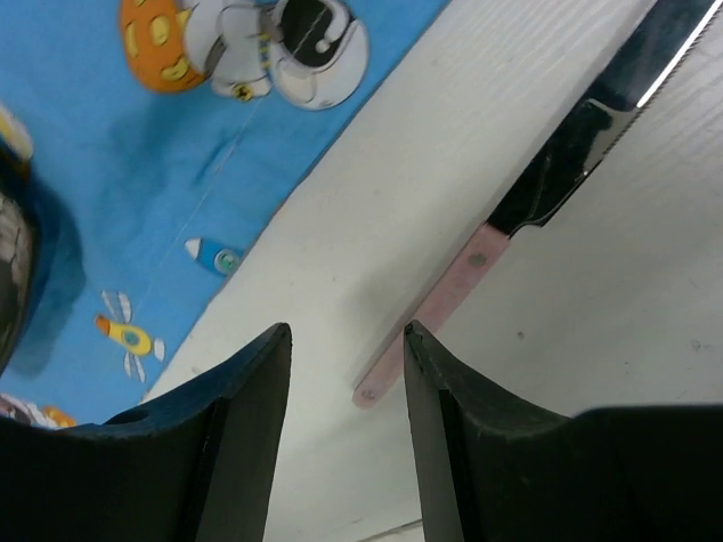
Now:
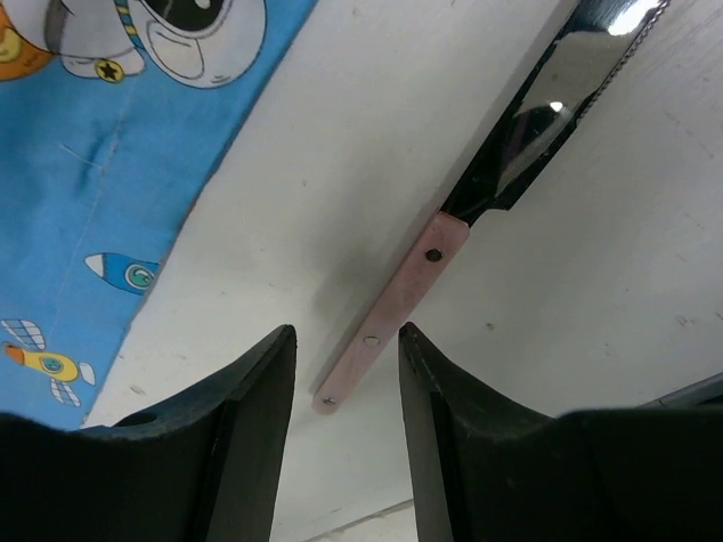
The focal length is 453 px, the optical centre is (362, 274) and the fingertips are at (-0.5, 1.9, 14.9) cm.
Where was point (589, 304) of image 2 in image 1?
[610, 321]
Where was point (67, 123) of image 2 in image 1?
[201, 129]
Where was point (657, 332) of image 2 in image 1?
[672, 354]
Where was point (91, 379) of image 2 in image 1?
[161, 356]
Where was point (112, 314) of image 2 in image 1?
[195, 293]
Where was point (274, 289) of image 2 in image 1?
[336, 283]
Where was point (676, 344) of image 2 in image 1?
[690, 366]
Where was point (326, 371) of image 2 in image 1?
[370, 364]
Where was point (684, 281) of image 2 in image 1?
[698, 306]
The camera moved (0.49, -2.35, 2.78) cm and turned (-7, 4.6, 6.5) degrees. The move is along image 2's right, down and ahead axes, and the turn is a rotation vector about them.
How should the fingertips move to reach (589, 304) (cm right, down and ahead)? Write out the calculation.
Match in image 1: (610, 321)
Lens distortion: small
Without the rotation = (610, 321) rotated by (7, -4.6, -6.5) degrees = (565, 240)
Disparity in y = 240 - 304 = -64 px
Pixels from centre = 240 - 274 = -34 px
Depth = (focal length * move down - pixels from centre * move ahead) / disparity = (453 * (-2.35) - (-34) * 2.78) / (-64) = (-1064.55 - (-94.52)) / (-64) = -970.03 / (-64) = 15.2 cm
Right of the camera = (x - centre x) * depth / focal length = (589 - 362) * 15.2 / 453 = 7.6 cm
Down from the camera = (y - centre y) * depth / focal length = (304 - 274) * 15.2 / 453 = 1.0 cm
Offset = (right, down, depth) - fingertips = (7.6, 1.0, 15.2) - (-0.5, 1.9, 14.9) = (8.1, -0.9, 0.3) cm
Between the fingers? no
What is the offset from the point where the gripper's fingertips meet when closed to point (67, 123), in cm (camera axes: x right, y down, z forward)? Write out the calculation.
Match in image 1: (201, 129)
Lens distortion: small
Without the rotation = (201, 129) rotated by (7, -4.6, -6.5) degrees = (130, 82)
Disparity in x = 130 - 67 = 63 px
Pixels from centre = 130 - 362 = -232 px
Depth = (focal length * move right - pixels from centre * move ahead) / disparity = (453 * 0.49 - (-232) * 2.78) / 63 = (221.97 - (-644.96)) / 63 = 866.93 / 63 = 13.8 cm
Right of the camera ~ -9.1 cm
Down from the camera ~ -4.7 cm
Offset = (right, down, depth) - fingertips = (-9.1, -4.7, 13.8) - (-0.5, 1.9, 14.9) = (-8.6, -6.6, -1.1) cm
Between the fingers? no
